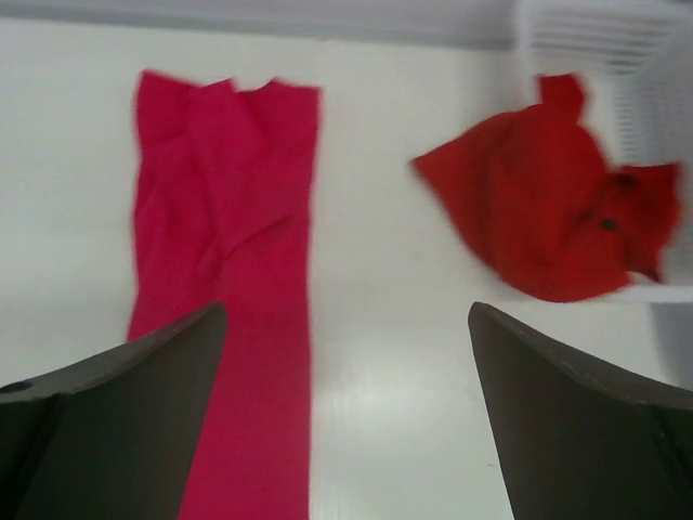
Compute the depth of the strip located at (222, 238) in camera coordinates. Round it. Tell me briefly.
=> Maybe 0.46 meters.
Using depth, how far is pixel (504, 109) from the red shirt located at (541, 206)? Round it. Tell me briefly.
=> Just about 0.21 meters.
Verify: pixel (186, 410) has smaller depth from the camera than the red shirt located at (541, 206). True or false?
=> True.
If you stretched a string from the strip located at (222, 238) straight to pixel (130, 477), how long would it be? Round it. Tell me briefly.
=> Estimated: 0.38 meters.
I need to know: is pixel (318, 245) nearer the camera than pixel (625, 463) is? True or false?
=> False.
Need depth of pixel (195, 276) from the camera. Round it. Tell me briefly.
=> Around 0.46 meters.
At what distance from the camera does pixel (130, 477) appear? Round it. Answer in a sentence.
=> That's 0.09 meters.
